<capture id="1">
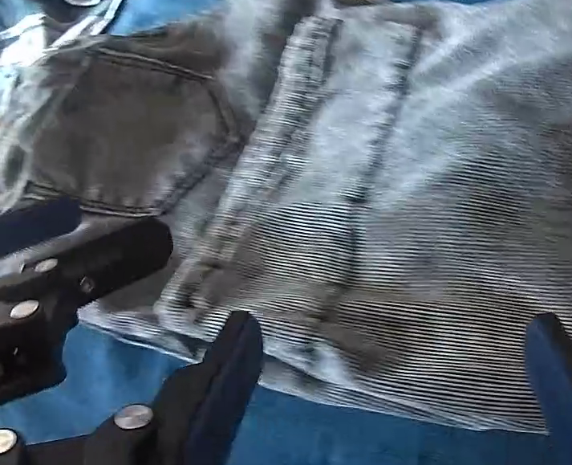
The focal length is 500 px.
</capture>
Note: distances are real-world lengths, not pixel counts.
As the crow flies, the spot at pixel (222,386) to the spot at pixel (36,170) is 22.3 cm.
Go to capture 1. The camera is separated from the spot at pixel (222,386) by 9.5 cm.
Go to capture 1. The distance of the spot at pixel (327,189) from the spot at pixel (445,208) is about 5.2 cm.
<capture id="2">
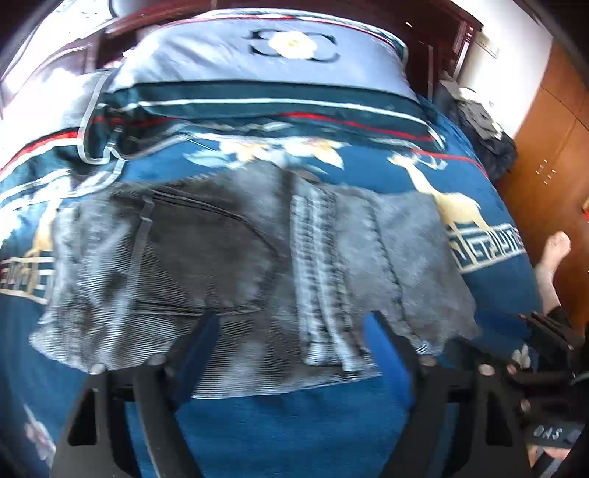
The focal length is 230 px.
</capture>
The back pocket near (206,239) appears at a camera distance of 17.9 cm.
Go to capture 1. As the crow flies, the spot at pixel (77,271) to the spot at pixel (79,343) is 13.3 cm.
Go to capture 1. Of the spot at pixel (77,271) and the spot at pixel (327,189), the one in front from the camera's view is the spot at pixel (77,271).
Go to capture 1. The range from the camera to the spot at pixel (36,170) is 26.2 cm.
